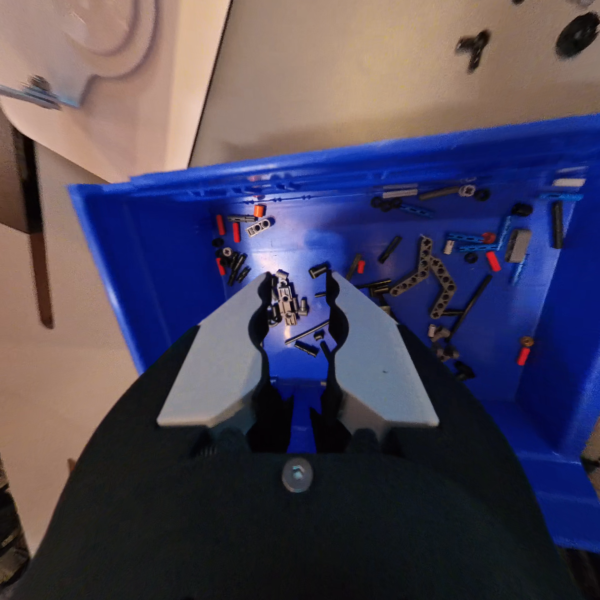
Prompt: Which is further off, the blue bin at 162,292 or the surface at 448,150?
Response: blue bin at 162,292

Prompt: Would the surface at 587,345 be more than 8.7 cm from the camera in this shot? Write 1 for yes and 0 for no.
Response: 1

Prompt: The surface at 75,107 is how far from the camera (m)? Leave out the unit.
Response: 0.19

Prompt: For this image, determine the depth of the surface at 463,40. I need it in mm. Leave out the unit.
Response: 144

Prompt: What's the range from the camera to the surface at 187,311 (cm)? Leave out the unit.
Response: 19

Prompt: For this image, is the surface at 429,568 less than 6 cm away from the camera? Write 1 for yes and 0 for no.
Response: 1

